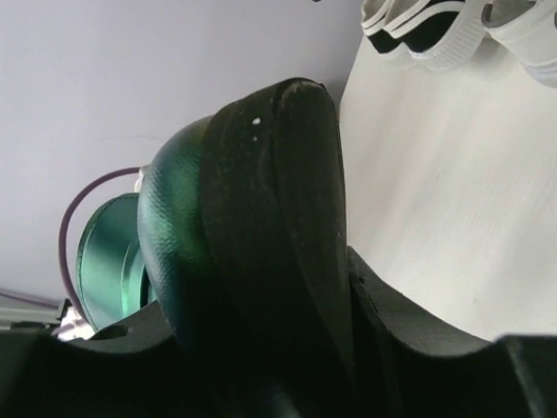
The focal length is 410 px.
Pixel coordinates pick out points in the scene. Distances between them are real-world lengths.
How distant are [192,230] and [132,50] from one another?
0.747 m

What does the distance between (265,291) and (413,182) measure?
0.480 meters

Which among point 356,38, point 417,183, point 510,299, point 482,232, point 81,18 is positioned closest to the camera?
point 510,299

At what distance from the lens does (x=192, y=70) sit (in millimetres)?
755

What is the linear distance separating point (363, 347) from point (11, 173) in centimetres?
87.2

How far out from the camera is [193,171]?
0.075m

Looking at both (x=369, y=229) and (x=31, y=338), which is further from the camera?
(x=369, y=229)

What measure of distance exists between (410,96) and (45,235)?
2.454 feet

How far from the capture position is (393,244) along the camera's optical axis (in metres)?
0.541

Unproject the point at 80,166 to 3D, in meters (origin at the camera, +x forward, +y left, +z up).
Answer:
(0.803, 0.377, 0.081)

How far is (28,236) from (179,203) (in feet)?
3.007

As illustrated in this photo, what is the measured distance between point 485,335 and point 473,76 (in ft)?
0.897

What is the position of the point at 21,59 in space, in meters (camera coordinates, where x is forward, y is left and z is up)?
(0.699, 0.429, 0.250)

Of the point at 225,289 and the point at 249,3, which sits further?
the point at 249,3

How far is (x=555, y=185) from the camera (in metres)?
0.327

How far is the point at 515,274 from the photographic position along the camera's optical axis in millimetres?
353

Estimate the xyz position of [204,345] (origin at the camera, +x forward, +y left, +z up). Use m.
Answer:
(0.076, 0.013, -0.025)

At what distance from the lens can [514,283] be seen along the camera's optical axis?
35.3 centimetres

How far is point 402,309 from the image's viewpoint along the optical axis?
88 mm

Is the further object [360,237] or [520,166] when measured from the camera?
[360,237]

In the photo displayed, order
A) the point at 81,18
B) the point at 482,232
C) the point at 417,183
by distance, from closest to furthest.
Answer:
the point at 482,232, the point at 417,183, the point at 81,18

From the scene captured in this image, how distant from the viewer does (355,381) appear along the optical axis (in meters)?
0.084

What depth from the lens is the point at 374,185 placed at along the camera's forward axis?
609 millimetres
